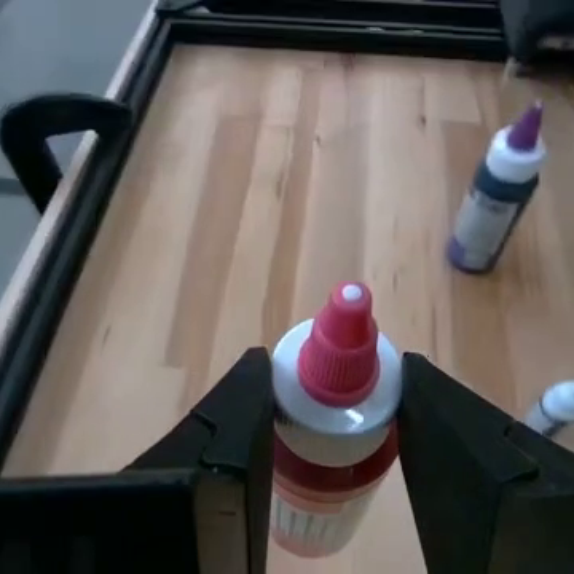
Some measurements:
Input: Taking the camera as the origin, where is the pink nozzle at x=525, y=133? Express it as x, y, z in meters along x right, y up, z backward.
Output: (0.112, 0.080, -0.259)
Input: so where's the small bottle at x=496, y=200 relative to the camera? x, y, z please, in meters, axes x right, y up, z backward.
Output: (0.106, 0.050, -0.283)
